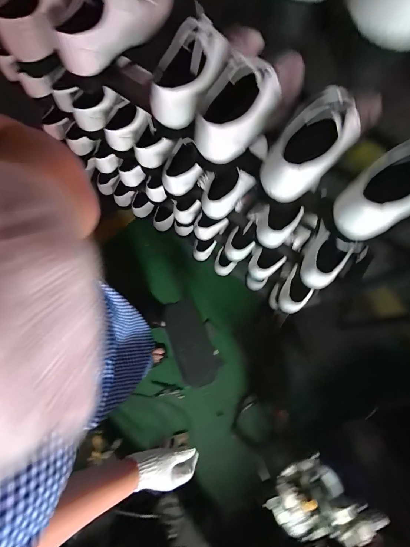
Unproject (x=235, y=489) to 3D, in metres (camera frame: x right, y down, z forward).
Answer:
(0.141, 1.007, 1.213)

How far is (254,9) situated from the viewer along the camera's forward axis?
40.9 centimetres

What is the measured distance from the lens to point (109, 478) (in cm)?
46.3

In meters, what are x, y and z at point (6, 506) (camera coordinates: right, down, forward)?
(-0.138, 0.162, 0.180)

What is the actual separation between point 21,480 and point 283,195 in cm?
43.1

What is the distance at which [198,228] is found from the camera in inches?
34.27

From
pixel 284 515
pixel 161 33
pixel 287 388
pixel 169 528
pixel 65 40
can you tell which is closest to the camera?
pixel 65 40

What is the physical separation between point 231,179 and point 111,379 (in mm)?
533

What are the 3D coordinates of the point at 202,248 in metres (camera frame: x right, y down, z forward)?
(-0.009, -0.106, 1.086)

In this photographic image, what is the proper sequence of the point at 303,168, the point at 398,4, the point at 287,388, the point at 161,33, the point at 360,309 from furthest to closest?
1. the point at 287,388
2. the point at 360,309
3. the point at 161,33
4. the point at 303,168
5. the point at 398,4

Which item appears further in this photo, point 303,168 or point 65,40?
point 65,40

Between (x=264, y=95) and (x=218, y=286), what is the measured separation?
0.899 metres

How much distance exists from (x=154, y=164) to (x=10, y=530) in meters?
0.708

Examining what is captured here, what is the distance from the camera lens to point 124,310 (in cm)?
63.9

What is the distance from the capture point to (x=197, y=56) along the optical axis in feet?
1.342

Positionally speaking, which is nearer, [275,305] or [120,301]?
[120,301]

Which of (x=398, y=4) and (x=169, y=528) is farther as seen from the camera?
(x=169, y=528)

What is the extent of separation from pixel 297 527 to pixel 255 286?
0.735 m

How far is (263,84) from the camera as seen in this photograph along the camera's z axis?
0.378m

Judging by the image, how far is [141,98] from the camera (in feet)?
1.879

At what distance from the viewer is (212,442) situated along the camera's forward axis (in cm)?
136.5

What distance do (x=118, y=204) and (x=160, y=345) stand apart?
29.77 inches

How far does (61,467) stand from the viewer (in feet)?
0.759
